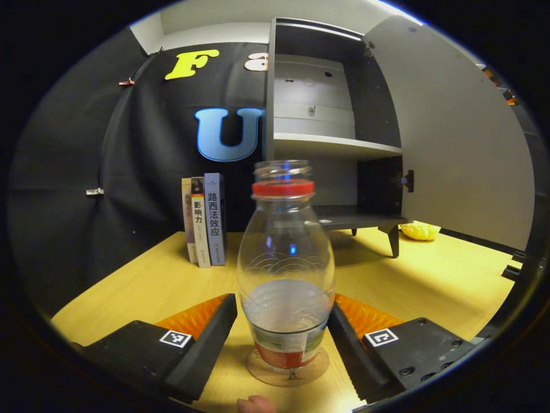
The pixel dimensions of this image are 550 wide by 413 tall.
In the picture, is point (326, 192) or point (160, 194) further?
point (160, 194)

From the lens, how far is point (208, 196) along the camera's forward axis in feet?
1.329

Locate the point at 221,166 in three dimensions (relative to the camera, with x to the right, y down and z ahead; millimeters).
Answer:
(-233, -200, 756)

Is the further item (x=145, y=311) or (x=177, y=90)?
(x=177, y=90)

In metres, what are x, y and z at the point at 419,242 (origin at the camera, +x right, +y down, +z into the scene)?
(0.556, 0.155, 0.531)

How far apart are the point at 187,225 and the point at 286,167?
0.414 meters

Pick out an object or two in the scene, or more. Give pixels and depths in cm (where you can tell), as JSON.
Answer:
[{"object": "round cork coaster", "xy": [287, 373]}, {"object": "clear bottle", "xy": [286, 264]}, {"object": "wooden table", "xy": [428, 281]}, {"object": "cabinet", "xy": [313, 137], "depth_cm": 34.2}]

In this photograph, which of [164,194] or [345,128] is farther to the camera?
[164,194]

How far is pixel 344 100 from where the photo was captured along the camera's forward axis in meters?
0.607

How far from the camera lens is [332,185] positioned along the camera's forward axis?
0.616 meters

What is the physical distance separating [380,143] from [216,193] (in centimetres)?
51.2

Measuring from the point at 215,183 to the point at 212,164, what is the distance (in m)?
0.399

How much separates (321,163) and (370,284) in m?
0.454

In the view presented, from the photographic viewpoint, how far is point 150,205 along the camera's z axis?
71.7 cm

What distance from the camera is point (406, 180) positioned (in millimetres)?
365

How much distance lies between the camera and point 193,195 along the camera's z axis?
0.390 meters

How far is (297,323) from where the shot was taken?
0.090 meters

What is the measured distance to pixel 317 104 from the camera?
23.51 inches
